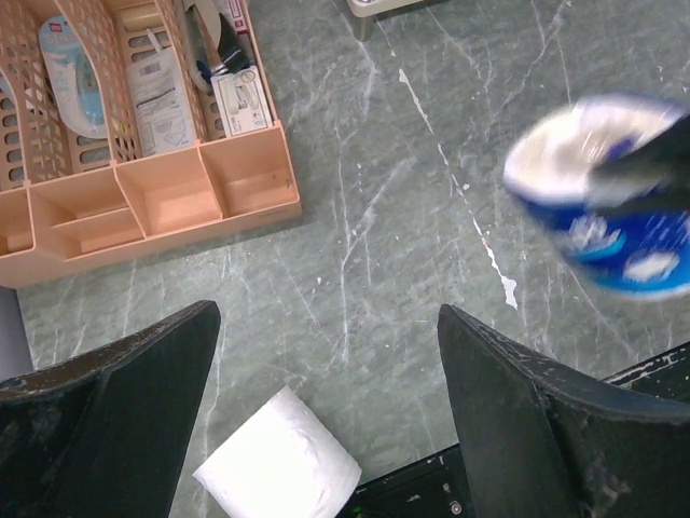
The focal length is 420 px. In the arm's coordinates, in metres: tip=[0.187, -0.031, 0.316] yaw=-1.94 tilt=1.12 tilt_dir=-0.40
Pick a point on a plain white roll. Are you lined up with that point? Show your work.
Plain white roll: pixel (281, 466)
Where the gripper would land if lowered vertically: (333, 352)
Error right in the picture ≈ -0.042 m
Error up in the picture ≈ -0.092 m
Picture right, in the arm's axes = (cos(yaw), sin(yaw)) = (cos(-1.94), sin(-1.94)) = (-0.361, -0.933)
Picture up, in the arm's axes = (-sin(yaw), cos(yaw)) = (0.933, -0.361)
Move = error right * picture right + error up * picture up = -0.042 * (-0.361, -0.933) + (-0.092) * (0.933, -0.361) = (-0.071, 0.072) m
Goal = tip + move = (0.187, -0.031) + (-0.071, 0.072) = (0.116, 0.041) m
Distance to move = sqrt((-0.071)^2 + 0.072^2) = 0.101 m
Lined up (within 0.02 m)? 0.101 >= 0.02, so no
